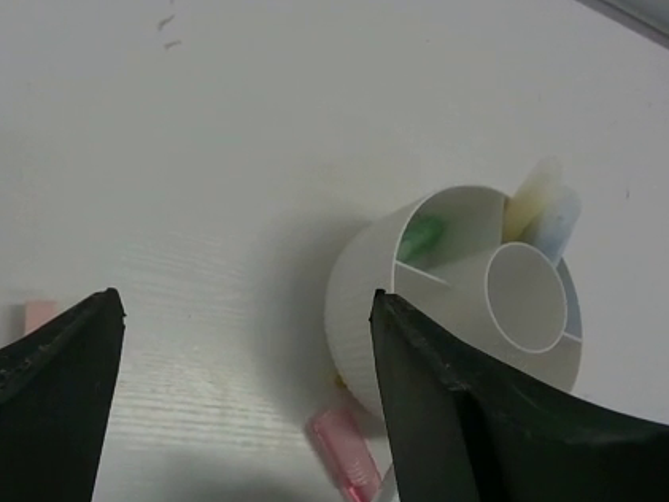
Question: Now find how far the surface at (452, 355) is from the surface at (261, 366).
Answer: About 11.6 inches.

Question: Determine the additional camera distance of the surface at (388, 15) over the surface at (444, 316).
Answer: About 6.2 inches.

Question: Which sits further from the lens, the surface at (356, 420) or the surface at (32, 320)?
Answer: The surface at (356, 420).

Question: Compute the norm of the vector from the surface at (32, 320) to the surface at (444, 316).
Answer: About 8.9 inches.

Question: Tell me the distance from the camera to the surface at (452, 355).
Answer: About 4.1 inches.

